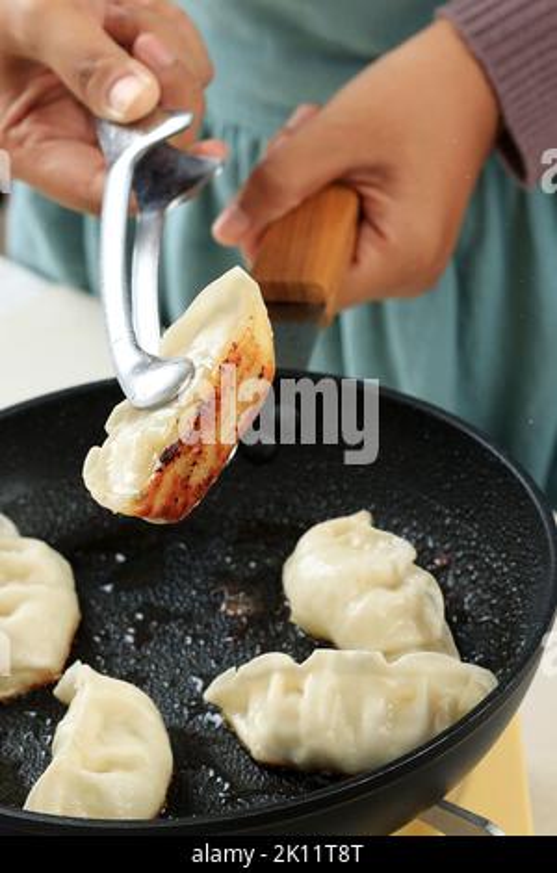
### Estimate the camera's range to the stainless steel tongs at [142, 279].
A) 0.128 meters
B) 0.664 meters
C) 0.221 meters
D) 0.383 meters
B) 0.664 meters

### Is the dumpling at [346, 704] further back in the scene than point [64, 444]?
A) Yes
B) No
B) No

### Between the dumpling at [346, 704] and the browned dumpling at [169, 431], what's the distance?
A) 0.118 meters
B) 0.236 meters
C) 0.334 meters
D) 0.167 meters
A) 0.118 meters

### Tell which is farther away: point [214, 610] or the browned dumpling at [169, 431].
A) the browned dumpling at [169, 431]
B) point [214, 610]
B) point [214, 610]

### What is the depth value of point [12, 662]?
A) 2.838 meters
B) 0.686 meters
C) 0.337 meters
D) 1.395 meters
B) 0.686 meters

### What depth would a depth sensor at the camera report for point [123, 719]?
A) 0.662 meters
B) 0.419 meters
A) 0.662 meters

